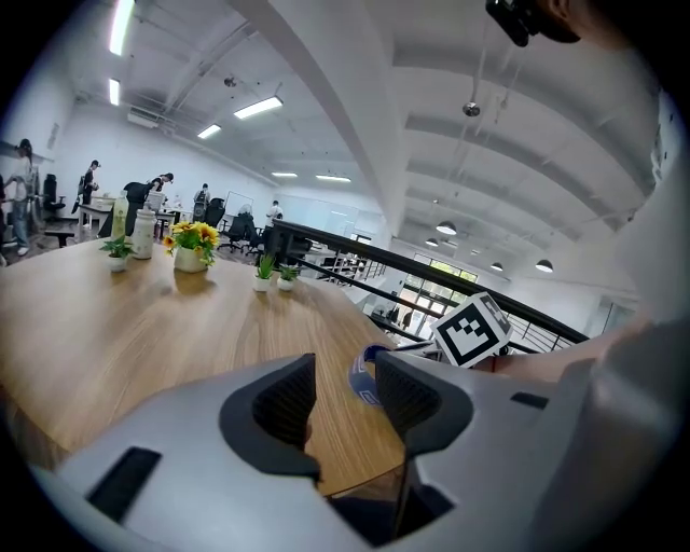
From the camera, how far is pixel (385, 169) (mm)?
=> About 2576 mm.
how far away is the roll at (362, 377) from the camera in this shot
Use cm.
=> 23.5 cm or so.
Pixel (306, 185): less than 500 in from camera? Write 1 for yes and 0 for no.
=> 1
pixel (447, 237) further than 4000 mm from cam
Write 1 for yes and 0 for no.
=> 1
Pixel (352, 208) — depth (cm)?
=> Roughly 507.7 cm.
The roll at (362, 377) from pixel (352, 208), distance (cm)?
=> It's about 539.1 cm.
